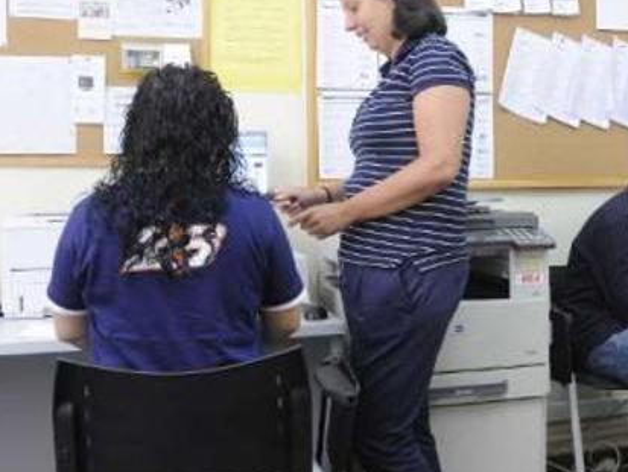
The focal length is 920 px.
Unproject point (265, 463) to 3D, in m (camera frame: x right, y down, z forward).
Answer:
(-0.08, 0.36, 1.49)

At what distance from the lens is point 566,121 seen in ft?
9.83

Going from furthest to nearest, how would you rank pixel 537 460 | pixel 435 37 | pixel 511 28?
pixel 511 28, pixel 537 460, pixel 435 37

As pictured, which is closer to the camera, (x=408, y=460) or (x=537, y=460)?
(x=408, y=460)

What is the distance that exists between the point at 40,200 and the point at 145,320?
1229mm

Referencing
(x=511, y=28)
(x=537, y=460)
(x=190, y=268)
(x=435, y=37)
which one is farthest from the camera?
(x=511, y=28)

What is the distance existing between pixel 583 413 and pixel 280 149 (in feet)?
4.46

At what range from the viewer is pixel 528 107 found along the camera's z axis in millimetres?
2966

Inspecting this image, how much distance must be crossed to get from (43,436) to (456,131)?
1.55m

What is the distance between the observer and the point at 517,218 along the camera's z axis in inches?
95.1

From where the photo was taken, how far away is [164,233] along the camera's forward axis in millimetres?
1550

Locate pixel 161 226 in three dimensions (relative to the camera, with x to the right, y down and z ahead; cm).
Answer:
(-25, -2, 155)

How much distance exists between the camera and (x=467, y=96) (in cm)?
191

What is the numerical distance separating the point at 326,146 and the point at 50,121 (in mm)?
784

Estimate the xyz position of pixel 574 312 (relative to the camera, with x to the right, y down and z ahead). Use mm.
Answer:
(769, 228, 2650)

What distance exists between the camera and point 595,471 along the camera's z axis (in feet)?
9.79

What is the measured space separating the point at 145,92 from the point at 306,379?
57 cm

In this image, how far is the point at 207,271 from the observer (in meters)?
1.57

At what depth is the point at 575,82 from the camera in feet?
9.81

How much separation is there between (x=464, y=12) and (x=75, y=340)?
5.71 ft

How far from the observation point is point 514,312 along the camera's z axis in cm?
238

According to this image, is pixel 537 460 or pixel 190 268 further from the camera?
pixel 537 460

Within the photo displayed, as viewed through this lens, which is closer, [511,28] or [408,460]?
[408,460]
